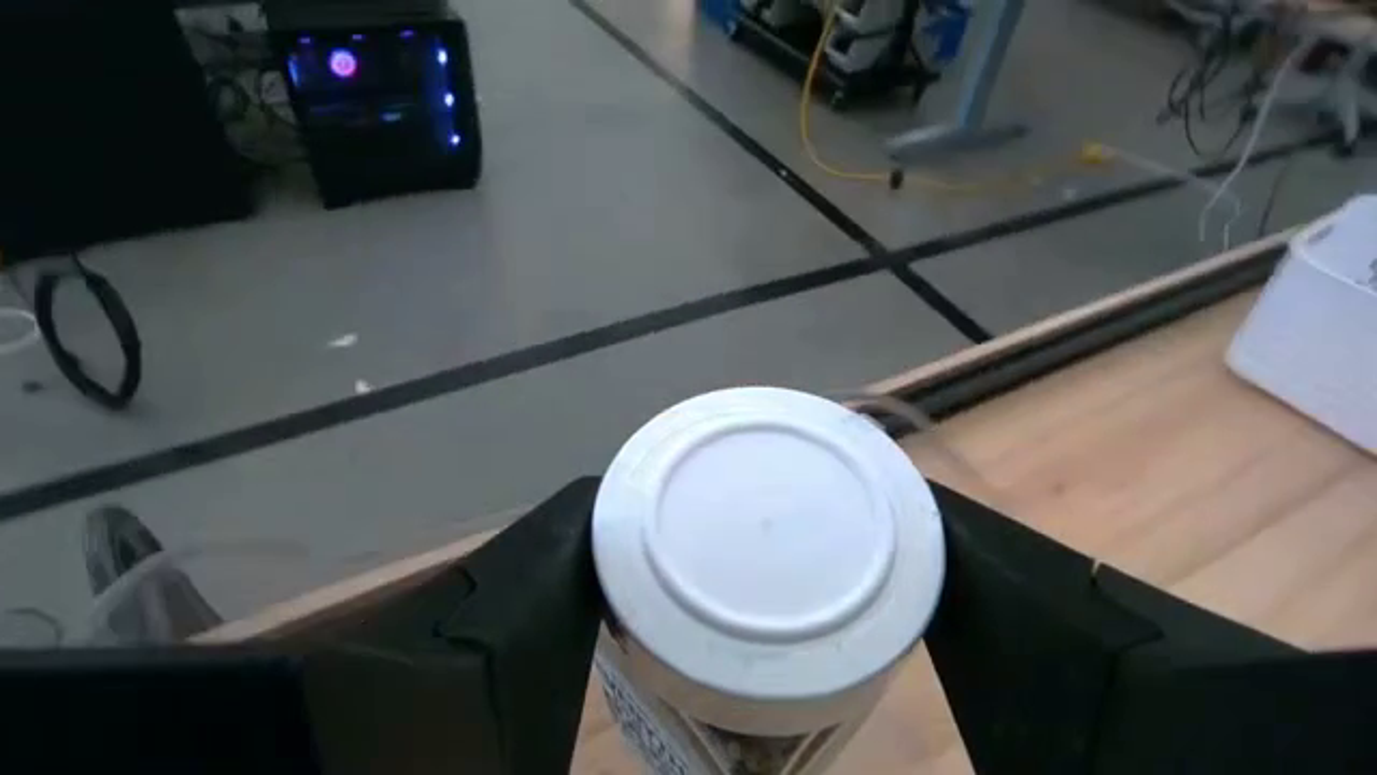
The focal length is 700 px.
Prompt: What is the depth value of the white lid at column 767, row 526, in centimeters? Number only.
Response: 8.8

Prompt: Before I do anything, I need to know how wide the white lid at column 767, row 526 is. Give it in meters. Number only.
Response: 0.044

